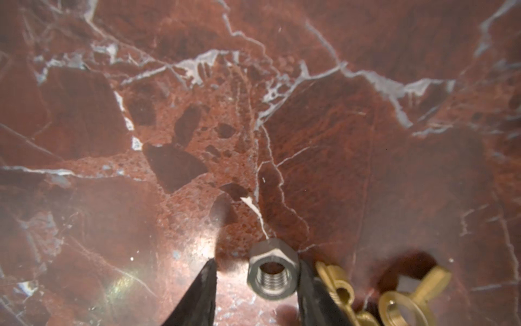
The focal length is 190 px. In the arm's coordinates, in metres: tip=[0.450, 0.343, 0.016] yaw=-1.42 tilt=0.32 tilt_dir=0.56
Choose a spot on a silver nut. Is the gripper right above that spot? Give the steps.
Silver nut: at (273, 272)
Going straight down, the gripper lands at: (251, 270)
Offset right in the picture ≈ 0.010 m
Offset up in the picture ≈ -0.002 m
Picture right, in the arm's axes = (cos(yaw), sin(yaw)) = (cos(-1.42), sin(-1.42)) = (0.150, -0.989)
Picture up, in the arm's axes = (-sin(yaw), cos(yaw)) = (0.989, 0.150)
Move = offset right × picture right + offset up × picture up = 0.010 × (0.150, -0.989) + (-0.002) × (0.989, 0.150) = (0.000, -0.010) m
New position = tip + move = (0.450, 0.343) + (0.000, -0.010) = (0.450, 0.333) m
Length of the move = √(0.000² + (-0.010)²) = 0.010 m
Lined up (within 0.02 m)? 0.010 < 0.02, so yes
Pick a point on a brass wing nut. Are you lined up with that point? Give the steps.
Brass wing nut: at (406, 296)
Going straight down, the gripper lands at: (251, 270)
Offset right in the picture ≈ 0.070 m
Offset up in the picture ≈ -0.004 m
Picture right, in the arm's axes = (cos(yaw), sin(yaw)) = (cos(-1.42), sin(-1.42)) = (0.150, -0.989)
Picture up, in the arm's axes = (-sin(yaw), cos(yaw)) = (0.989, 0.150)
Move = offset right × picture right + offset up × picture up = 0.070 × (0.150, -0.989) + (-0.004) × (0.989, 0.150) = (0.007, -0.070) m
New position = tip + move = (0.450, 0.343) + (0.007, -0.070) = (0.457, 0.273) m
Length of the move = √(0.007² + (-0.070)²) = 0.070 m
Lined up (within 0.02 m)? 0.070 ≥ 0.02, so no
